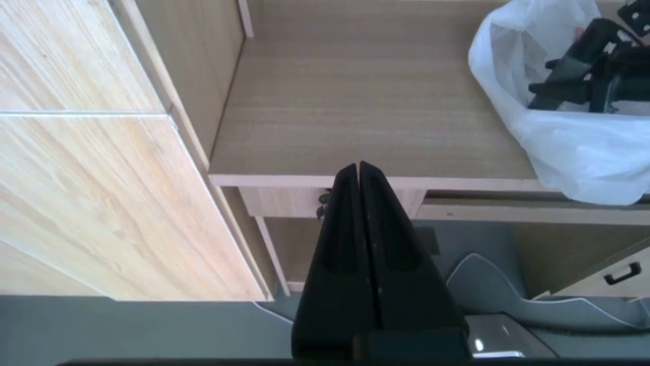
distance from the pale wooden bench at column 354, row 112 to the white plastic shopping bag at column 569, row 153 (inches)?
Approximately 11.6 in
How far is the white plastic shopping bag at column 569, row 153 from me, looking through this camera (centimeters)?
Approximately 41.4 cm
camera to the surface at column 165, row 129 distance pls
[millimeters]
Approximately 390 mm
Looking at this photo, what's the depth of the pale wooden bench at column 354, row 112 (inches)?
Approximately 20.9 in
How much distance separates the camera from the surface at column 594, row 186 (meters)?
Approximately 0.412 m
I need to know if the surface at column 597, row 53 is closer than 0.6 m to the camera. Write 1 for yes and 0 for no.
1
